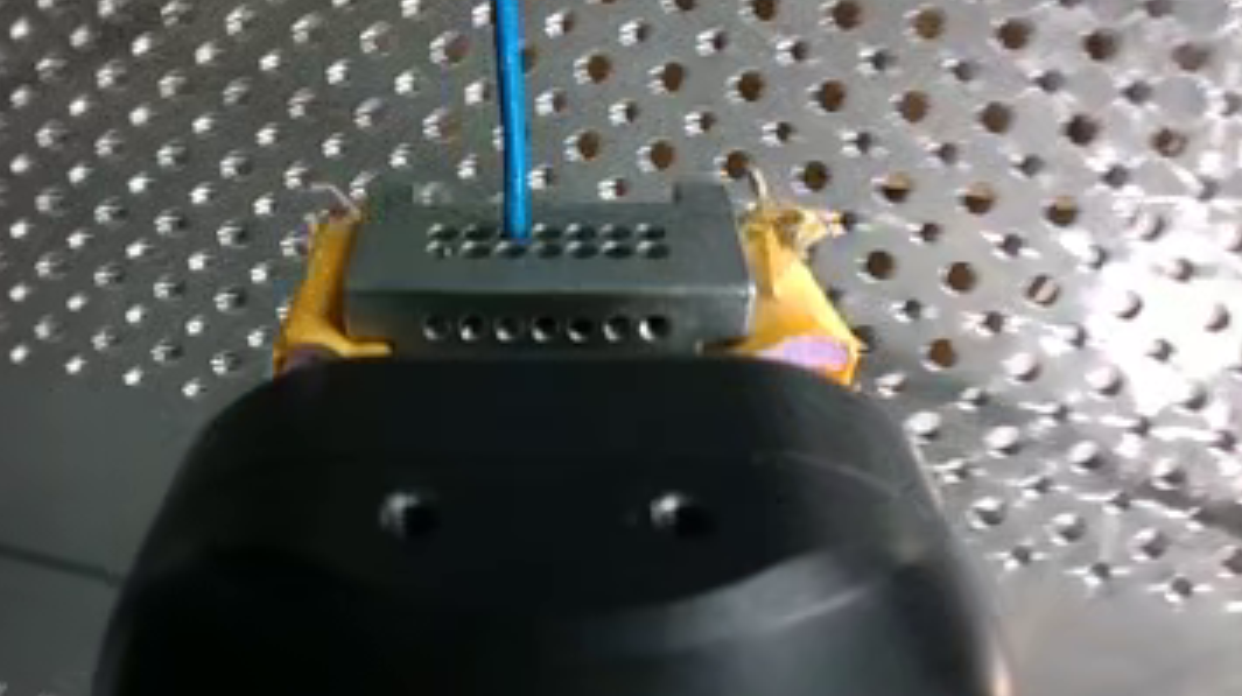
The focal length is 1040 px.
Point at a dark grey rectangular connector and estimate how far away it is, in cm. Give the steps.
Location: (627, 278)
Edge pixels: (348, 267), (746, 267)
Apparent size = 746 - 348 = 398 px
True size: about 4.7 cm
Distance = focal length * true size / apparent size = 1040 * 4.7 / 398 = 12.3 cm
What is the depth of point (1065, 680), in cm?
28.5
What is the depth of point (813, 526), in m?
0.076
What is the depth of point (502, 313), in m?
0.122
